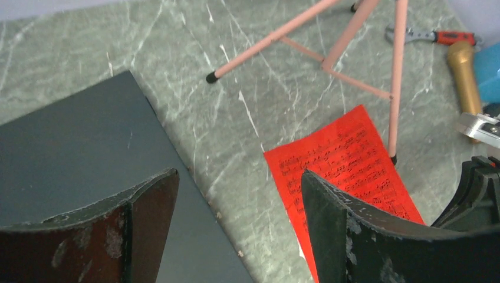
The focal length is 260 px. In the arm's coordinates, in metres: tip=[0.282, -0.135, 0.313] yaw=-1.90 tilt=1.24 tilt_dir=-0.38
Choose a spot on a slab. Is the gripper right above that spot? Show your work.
Slab: at (71, 153)
Spot straight below the gripper: (221, 214)
Error right in the image ≈ -0.235 m
Error up in the image ≈ 0.081 m
Image right, in the arm's axes = (cos(yaw), sin(yaw)) = (cos(-1.90), sin(-1.90)) = (-0.323, -0.946)
Image up, in the arm's axes = (-sin(yaw), cos(yaw)) = (0.946, -0.323)
Move = error right × image right + error up × image up = -0.235 × (-0.323, -0.946) + 0.081 × (0.946, -0.323) = (0.153, 0.196) m
New position = tip + move = (0.282, -0.135) + (0.153, 0.196) = (0.435, 0.061) m
Length of the move = √(0.153² + 0.196²) = 0.249 m
Lined up (within 0.02 m)? 0.249 ≥ 0.02, so no
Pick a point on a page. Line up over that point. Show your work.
Page: at (348, 159)
Spot straight below the gripper: (221, 214)
Error right in the image ≈ 0.209 m
Error up in the image ≈ 0.089 m
Image right, in the arm's axes = (cos(yaw), sin(yaw)) = (cos(-1.90), sin(-1.90)) = (-0.323, -0.946)
Image up, in the arm's axes = (-sin(yaw), cos(yaw)) = (0.946, -0.323)
Move = error right × image right + error up × image up = 0.209 × (-0.323, -0.946) + 0.089 × (0.946, -0.323) = (0.017, -0.226) m
New position = tip + move = (0.282, -0.135) + (0.017, -0.226) = (0.299, -0.361) m
Length of the move = √(0.017² + (-0.226)²) = 0.227 m
Lined up already (within 0.02 m)? 0.227 ≥ 0.02, so no
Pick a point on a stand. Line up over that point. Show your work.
Stand: at (399, 71)
Spot straight below the gripper: (221, 214)
Error right in the image ≈ 0.243 m
Error up in the image ≈ 0.192 m
Image right, in the arm's axes = (cos(yaw), sin(yaw)) = (cos(-1.90), sin(-1.90)) = (-0.323, -0.946)
Image up, in the arm's axes = (-sin(yaw), cos(yaw)) = (0.946, -0.323)
Move = error right × image right + error up × image up = 0.243 × (-0.323, -0.946) + 0.192 × (0.946, -0.323) = (0.103, -0.292) m
New position = tip + move = (0.282, -0.135) + (0.103, -0.292) = (0.385, -0.427) m
Length of the move = √(0.103² + (-0.292)²) = 0.310 m
Lined up already (within 0.02 m)? 0.310 ≥ 0.02, so no
